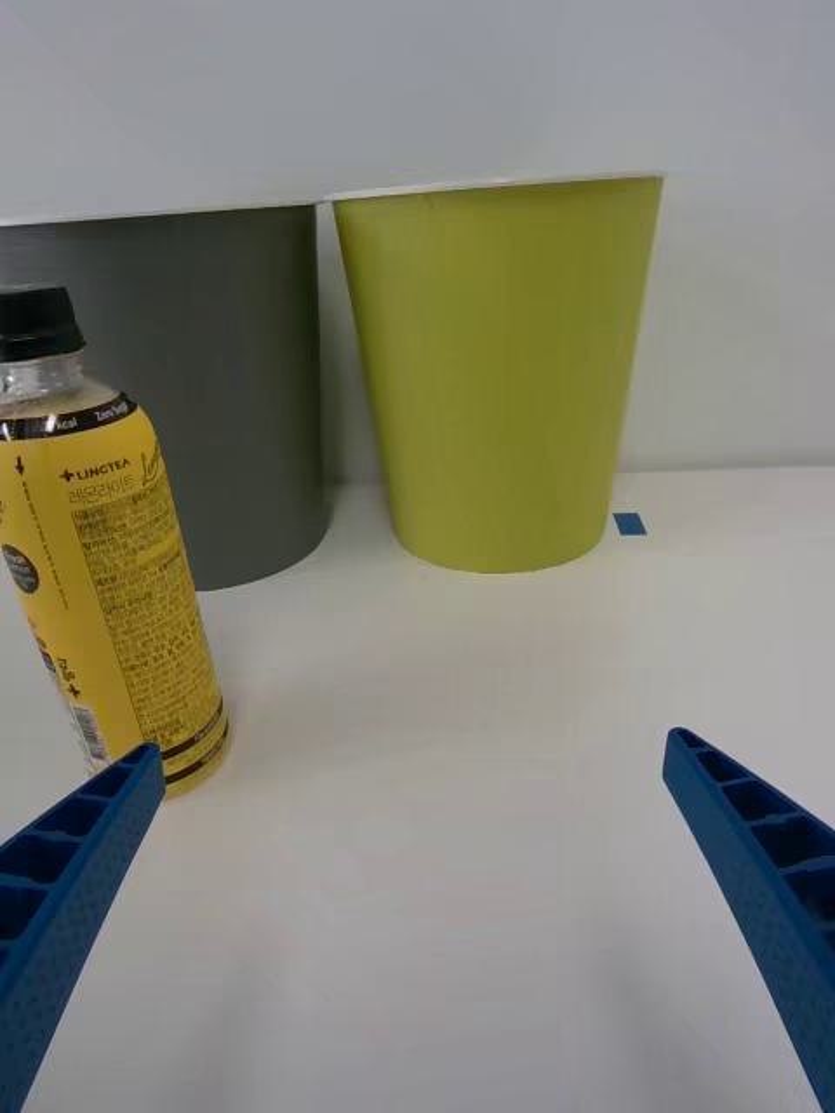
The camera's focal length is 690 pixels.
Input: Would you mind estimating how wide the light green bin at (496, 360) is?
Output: It's about 16.2 cm across.
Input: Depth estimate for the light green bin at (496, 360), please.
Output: I'd say 37.5 cm.
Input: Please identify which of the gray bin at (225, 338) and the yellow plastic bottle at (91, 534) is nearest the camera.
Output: The yellow plastic bottle, by the look of it.
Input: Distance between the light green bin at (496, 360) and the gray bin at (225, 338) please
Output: roughly 15.1 cm
